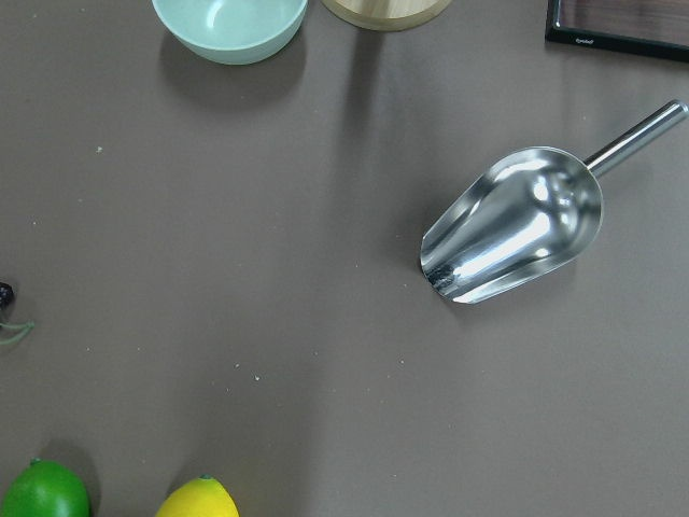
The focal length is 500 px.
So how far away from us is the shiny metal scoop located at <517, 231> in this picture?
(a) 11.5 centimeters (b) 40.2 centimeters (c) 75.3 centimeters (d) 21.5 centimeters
b
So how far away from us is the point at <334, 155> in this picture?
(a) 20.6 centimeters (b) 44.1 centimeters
b
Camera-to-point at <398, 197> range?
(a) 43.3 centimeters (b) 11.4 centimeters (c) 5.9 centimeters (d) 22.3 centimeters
a
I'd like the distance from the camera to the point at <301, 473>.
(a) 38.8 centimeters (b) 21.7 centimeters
a
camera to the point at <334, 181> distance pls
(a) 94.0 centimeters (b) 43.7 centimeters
b
